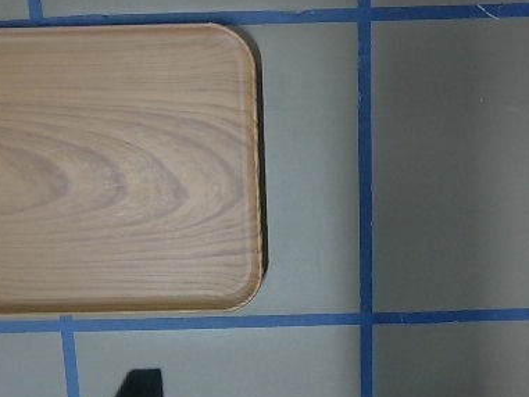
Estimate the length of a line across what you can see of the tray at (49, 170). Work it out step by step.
Physical size ≈ 22.4 cm
Opposite edges: (56, 27), (62, 311)
Size in pixels = √((62 - 56)² + (311 - 27)²) = 284 px
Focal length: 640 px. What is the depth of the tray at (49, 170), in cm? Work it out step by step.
Depth = focal length · physical size / size in pixels = 640 · 22.4 / 284 = 50.5 cm
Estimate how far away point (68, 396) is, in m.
0.531
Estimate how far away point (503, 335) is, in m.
0.520
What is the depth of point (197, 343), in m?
0.522
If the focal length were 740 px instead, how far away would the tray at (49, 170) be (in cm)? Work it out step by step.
Depth = focal length · physical size / size in pixels = 740 · 22.4 / 284 = 58.4 cm
